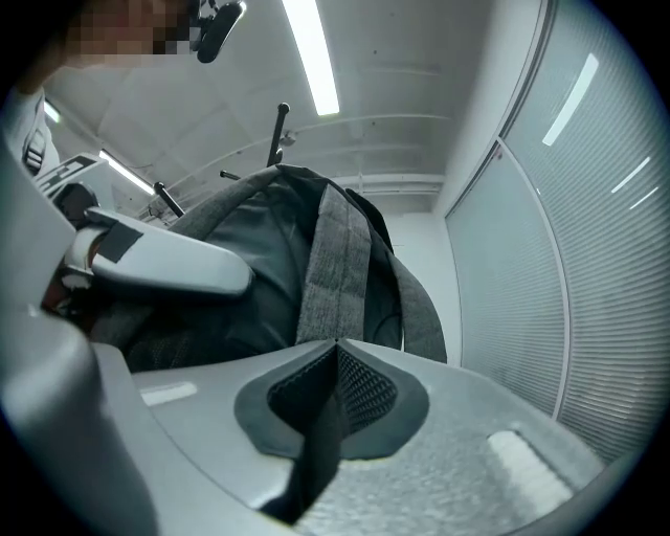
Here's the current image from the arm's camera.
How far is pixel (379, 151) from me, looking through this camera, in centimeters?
182 cm
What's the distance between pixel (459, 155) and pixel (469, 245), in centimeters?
84 cm
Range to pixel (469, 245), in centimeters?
115 cm
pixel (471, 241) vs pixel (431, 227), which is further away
pixel (431, 227)
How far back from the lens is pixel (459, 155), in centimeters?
105 cm
